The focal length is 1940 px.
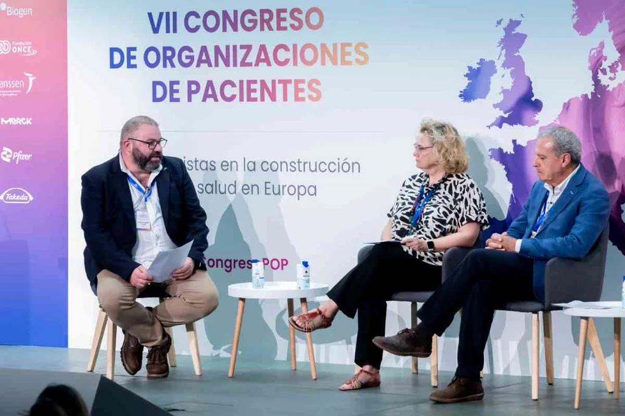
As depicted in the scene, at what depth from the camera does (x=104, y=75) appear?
41.5 ft

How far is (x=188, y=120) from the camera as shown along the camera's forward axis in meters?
12.3

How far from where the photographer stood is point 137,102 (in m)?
12.5

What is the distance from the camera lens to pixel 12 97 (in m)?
13.0

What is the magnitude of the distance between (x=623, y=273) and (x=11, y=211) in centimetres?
447

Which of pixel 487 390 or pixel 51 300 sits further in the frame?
pixel 51 300

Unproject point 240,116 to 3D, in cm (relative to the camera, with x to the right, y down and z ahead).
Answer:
(-45, -57, 1210)

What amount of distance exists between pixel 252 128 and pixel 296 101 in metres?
0.37

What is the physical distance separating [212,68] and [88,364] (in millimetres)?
2123

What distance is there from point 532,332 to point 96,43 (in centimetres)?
425

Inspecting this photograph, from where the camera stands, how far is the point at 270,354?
1206 cm

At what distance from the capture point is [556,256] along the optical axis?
945 cm

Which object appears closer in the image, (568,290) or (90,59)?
(568,290)

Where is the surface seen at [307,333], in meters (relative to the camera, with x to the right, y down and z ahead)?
(-0.03, 0.69, 10.62)

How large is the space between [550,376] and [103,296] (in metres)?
2.46

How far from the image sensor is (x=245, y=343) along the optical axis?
12195mm

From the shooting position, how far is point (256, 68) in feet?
39.5

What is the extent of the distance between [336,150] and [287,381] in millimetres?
1703

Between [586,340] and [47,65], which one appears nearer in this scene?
[586,340]

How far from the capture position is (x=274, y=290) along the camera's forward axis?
1064 centimetres

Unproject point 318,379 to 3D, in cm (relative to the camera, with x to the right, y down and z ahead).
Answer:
(4, 95, 1073)
